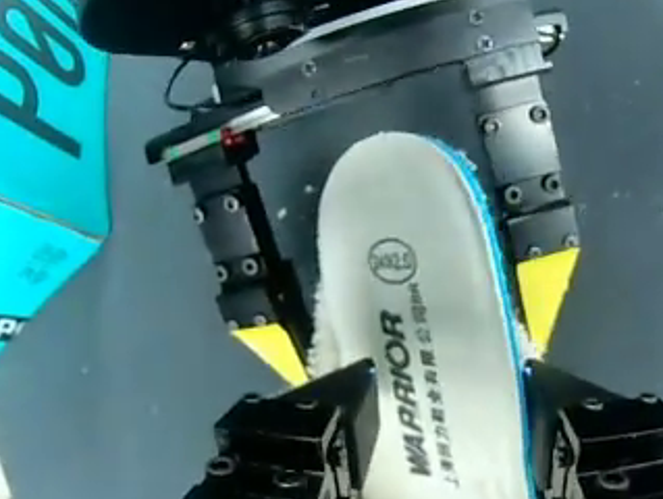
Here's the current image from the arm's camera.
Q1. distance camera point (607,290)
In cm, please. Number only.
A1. 14.2

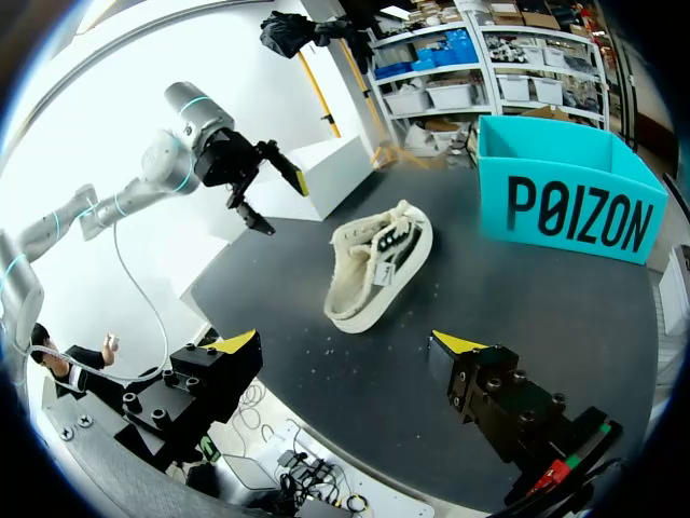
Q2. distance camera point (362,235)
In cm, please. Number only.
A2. 36.0

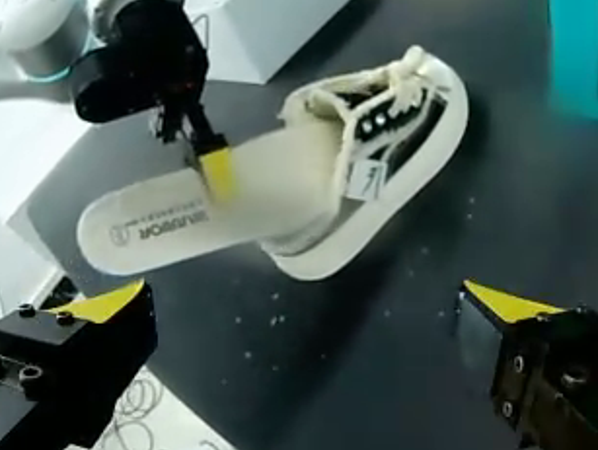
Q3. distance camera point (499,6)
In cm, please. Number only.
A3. 47.6

